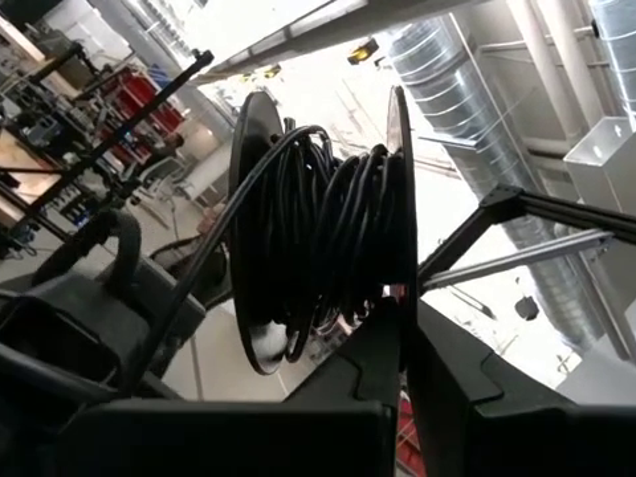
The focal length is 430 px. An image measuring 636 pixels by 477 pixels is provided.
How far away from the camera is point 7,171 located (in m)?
1.97

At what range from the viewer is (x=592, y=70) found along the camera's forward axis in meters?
2.04

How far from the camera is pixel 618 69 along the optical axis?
136.1 centimetres

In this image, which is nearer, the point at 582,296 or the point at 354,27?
the point at 354,27

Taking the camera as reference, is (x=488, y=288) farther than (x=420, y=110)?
Yes

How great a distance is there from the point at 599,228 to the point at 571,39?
6.048ft

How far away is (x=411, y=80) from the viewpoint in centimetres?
266.0

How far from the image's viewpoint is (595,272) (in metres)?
2.65

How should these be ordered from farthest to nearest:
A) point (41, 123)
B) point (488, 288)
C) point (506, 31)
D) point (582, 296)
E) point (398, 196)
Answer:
point (488, 288)
point (582, 296)
point (41, 123)
point (506, 31)
point (398, 196)

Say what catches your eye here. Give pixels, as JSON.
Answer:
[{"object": "wire", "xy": [321, 217]}]

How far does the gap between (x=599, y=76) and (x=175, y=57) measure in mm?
4675

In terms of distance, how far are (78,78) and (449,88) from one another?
2.73 m

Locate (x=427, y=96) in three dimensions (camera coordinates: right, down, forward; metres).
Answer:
(0.697, -0.905, 2.677)

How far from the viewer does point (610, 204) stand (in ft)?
6.20

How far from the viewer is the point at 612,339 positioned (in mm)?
3055

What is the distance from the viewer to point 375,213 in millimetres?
102

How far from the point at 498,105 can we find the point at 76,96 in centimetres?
301.3

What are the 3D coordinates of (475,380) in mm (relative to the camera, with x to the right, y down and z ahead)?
(23, 21, 61)
